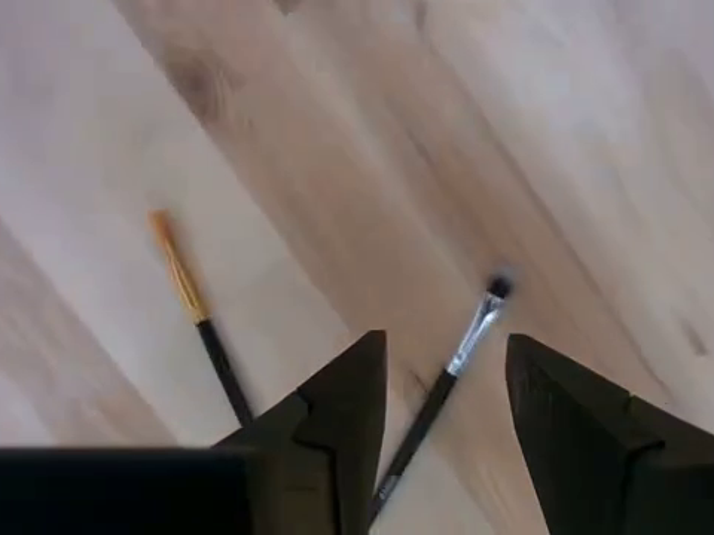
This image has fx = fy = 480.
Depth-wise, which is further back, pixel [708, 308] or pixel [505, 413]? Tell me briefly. Pixel [505, 413], by depth.
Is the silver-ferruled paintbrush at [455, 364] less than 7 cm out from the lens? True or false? False
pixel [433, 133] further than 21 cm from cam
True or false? False
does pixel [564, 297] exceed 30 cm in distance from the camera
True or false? False
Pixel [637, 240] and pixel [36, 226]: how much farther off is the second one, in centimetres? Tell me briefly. 5.3 cm.
